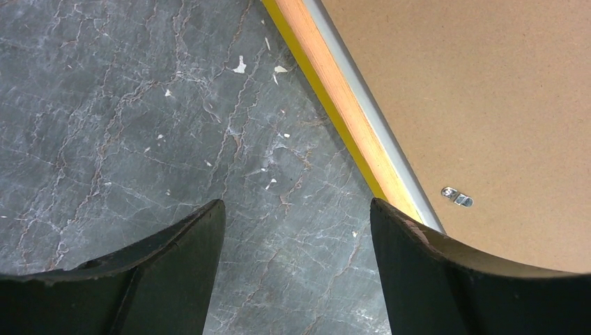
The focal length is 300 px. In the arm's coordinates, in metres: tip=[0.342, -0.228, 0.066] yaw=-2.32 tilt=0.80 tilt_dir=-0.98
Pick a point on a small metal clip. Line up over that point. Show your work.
Small metal clip: at (461, 199)
Spot straight below the gripper: (278, 187)
Error right in the picture ≈ 0.142 m
Error up in the picture ≈ -0.015 m
Picture right, in the arm's axes = (cos(yaw), sin(yaw)) = (cos(-2.32), sin(-2.32)) = (-0.681, -0.732)
Picture up, in the arm's axes = (-sin(yaw), cos(yaw)) = (0.732, -0.681)
Move = error right · picture right + error up · picture up = 0.142 · (-0.681, -0.732) + (-0.015) · (0.732, -0.681) = (-0.108, -0.094) m
Target = tip + move = (0.342, -0.228) + (-0.108, -0.094) = (0.234, -0.322) m
Distance to move = √((-0.108)² + (-0.094)²) = 0.143 m
Lined up before the move (within 0.02 m)? 0.143 ≥ 0.02, so no
